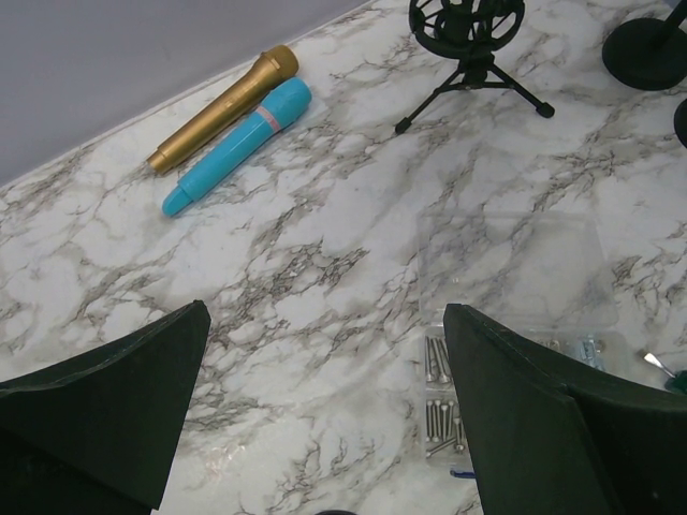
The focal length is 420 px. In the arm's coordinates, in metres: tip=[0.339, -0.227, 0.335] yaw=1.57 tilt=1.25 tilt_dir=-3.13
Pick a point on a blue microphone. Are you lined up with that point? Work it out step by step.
Blue microphone: pixel (284, 104)
Where the gripper would land if it went straight down: (352, 388)
Offset right in the picture ~ -0.079 m
Offset up in the picture ~ 0.333 m
Picture right, in the arm's axes = (cos(yaw), sin(yaw)) = (cos(1.57), sin(1.57)) = (0.001, 1.000)
Picture up, in the arm's axes = (-sin(yaw), cos(yaw)) = (-1.000, 0.001)
Move = offset right * picture right + offset up * picture up = -0.079 * (0.001, 1.000) + 0.333 * (-1.000, 0.001) = (-0.333, -0.079) m
Goal = tip + move = (0.339, -0.227) + (-0.333, -0.079) = (0.006, -0.306) m
Length of the move = sqrt((-0.333)**2 + (-0.079)**2) = 0.342 m
Lined up (within 0.02 m)? 0.342 >= 0.02, so no
